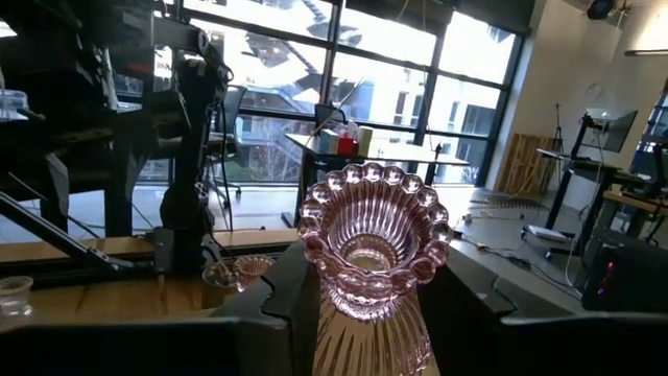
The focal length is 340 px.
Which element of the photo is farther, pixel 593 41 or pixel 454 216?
pixel 593 41

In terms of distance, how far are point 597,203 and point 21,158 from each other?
150.98 inches

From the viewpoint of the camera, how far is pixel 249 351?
41 millimetres

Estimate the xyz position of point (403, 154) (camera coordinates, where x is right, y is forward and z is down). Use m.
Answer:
(0.574, 3.114, -0.313)

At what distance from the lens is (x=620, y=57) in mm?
4919

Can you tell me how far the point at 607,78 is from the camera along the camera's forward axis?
5.07m

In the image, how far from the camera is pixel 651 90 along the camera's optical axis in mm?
4542

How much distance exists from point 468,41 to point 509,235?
2.75m

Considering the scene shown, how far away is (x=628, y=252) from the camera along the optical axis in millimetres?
2511

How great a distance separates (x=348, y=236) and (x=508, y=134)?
5869 millimetres

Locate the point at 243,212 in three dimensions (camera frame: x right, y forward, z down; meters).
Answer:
(-0.946, 3.292, 0.237)

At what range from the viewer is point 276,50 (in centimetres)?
362.1

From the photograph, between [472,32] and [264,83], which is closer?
[264,83]

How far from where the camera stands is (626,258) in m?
2.49

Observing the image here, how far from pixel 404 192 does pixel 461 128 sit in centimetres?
550.4

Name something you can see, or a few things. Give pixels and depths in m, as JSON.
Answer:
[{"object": "pink candle stick holder", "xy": [375, 251], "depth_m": 0.102}]

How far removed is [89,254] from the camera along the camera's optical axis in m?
0.59

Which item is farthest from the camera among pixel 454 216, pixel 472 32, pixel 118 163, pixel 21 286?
pixel 472 32
